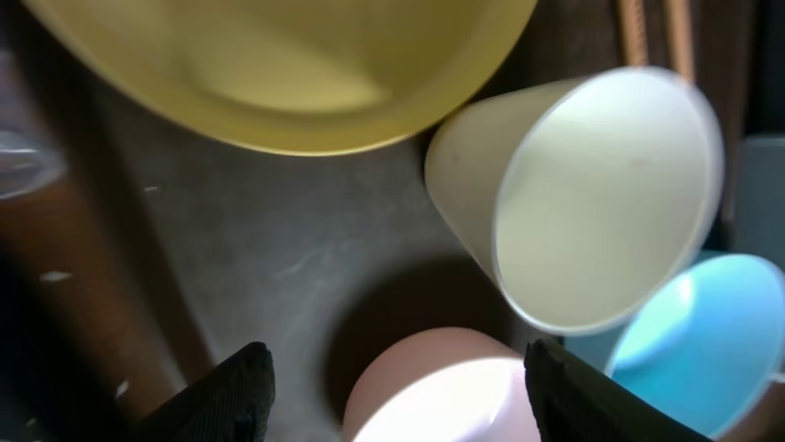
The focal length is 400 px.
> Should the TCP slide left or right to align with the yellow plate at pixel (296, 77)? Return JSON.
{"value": "left"}
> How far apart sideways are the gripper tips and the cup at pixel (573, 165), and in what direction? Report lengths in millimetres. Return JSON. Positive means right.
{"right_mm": 70}
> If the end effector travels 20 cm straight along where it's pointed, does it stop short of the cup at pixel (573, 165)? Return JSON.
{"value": false}
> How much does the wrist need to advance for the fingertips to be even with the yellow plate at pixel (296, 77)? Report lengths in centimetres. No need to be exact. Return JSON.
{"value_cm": 9}
